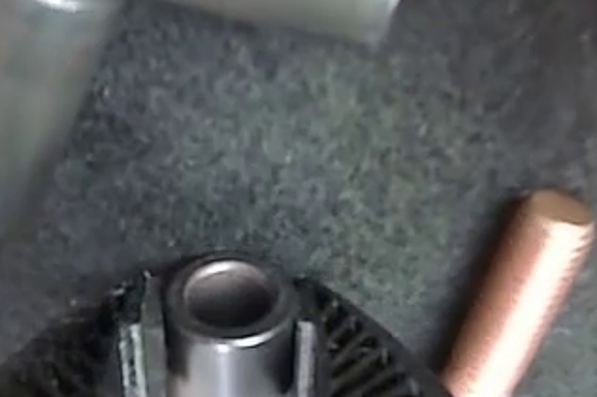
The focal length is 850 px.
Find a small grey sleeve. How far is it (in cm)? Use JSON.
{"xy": [221, 384], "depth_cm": 11.8}
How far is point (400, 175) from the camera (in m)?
0.12
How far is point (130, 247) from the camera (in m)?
0.13
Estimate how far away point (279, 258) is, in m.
0.13
